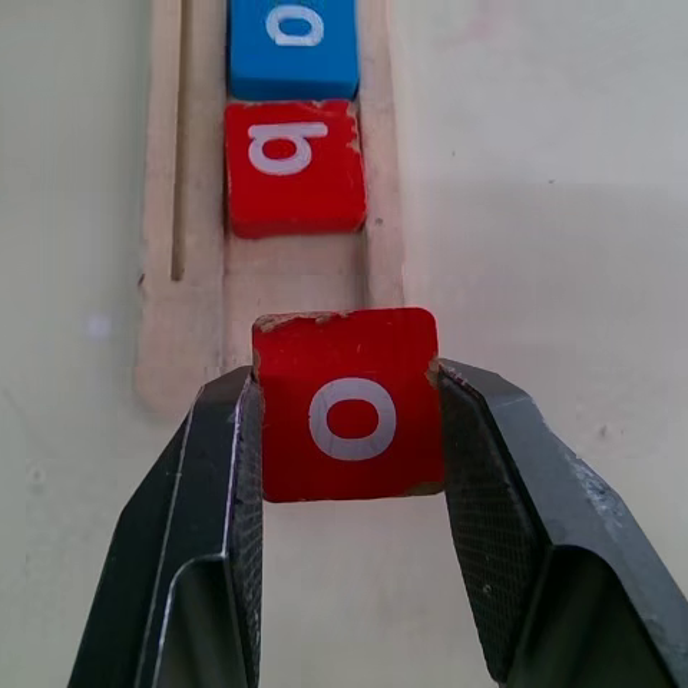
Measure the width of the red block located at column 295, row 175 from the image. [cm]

3.0 centimeters.

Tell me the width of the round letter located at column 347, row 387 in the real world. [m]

0.014 meters.

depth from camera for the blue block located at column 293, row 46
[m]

0.136 meters.

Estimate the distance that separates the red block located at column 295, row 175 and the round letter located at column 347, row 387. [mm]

56 millimeters.

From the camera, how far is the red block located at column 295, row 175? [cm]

12.6 centimeters.

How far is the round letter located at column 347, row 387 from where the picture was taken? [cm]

9.3 centimeters.

